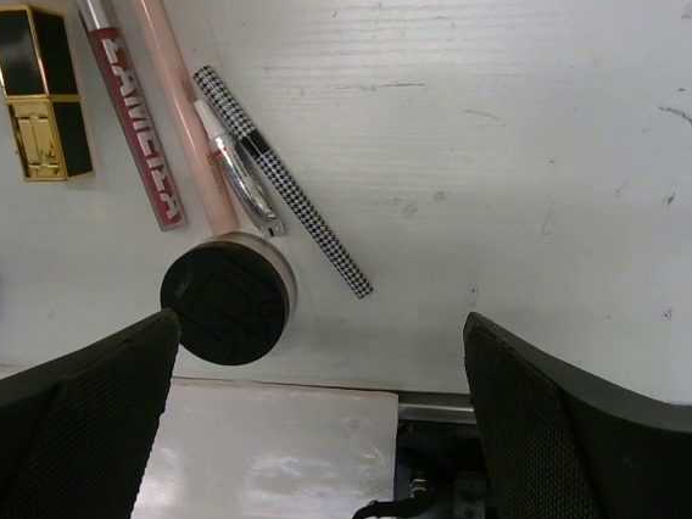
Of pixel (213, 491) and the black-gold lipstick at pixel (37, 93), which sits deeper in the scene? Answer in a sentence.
Of pixel (213, 491) and the black-gold lipstick at pixel (37, 93), the one sitting further away is pixel (213, 491).
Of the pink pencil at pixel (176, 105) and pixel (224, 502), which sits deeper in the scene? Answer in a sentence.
Of the pink pencil at pixel (176, 105) and pixel (224, 502), the one sitting further away is pixel (224, 502).
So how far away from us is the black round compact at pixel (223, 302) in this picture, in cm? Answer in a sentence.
The black round compact at pixel (223, 302) has a depth from the camera of 22.4 centimetres.
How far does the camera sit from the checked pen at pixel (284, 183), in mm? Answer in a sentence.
The checked pen at pixel (284, 183) is at a depth of 223 millimetres.
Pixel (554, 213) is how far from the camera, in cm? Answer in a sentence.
The camera sees pixel (554, 213) at a depth of 21.9 centimetres.
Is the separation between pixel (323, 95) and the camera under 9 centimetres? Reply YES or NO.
NO
